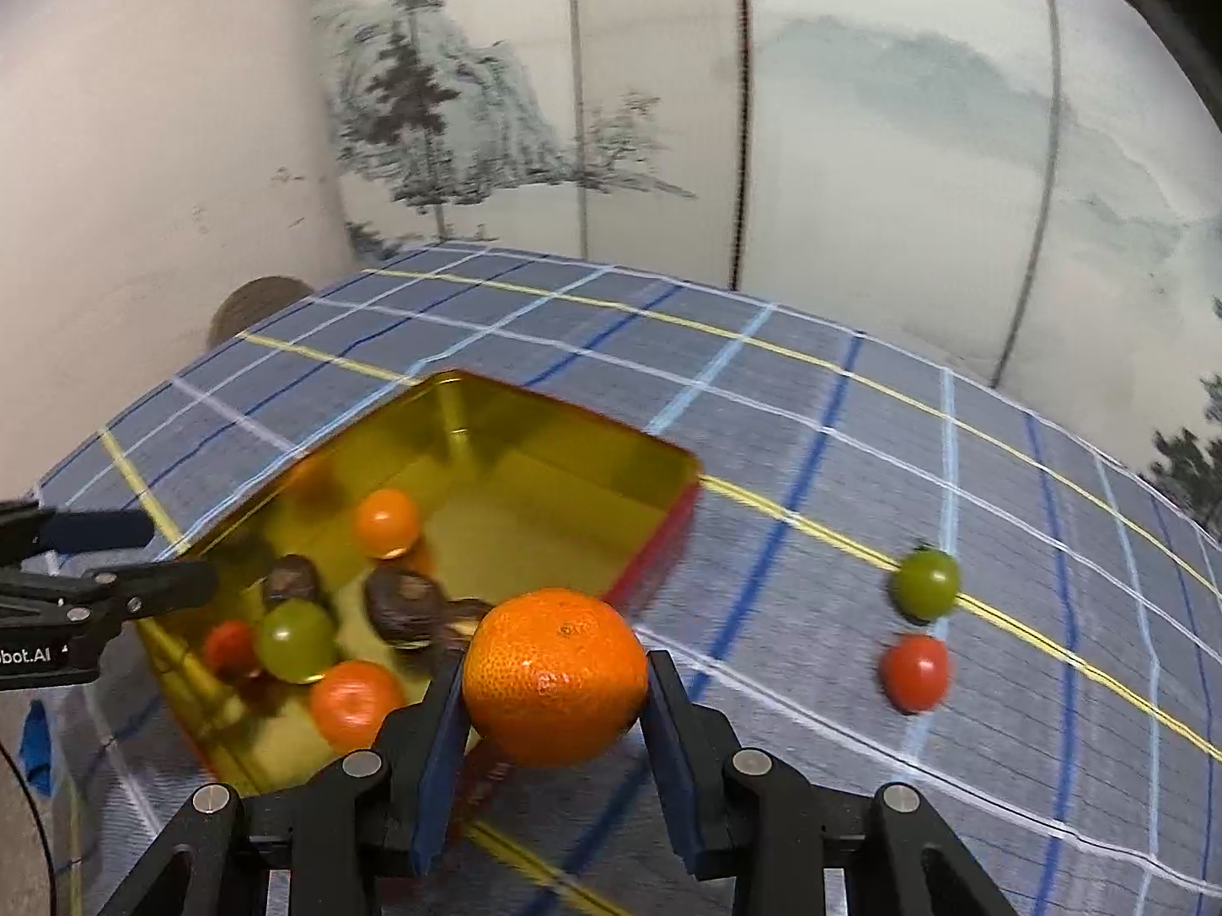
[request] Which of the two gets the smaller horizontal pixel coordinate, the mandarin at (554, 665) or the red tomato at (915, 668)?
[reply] The mandarin.
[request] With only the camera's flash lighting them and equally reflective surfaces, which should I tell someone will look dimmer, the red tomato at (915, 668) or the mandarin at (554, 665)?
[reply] The red tomato.
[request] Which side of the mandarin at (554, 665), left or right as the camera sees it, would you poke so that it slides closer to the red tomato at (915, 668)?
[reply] Left.
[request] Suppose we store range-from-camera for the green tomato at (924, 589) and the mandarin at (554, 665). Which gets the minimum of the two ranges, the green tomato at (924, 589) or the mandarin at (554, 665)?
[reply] The mandarin.
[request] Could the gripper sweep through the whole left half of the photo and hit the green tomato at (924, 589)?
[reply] No.
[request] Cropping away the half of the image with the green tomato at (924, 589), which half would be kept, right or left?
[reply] Left.
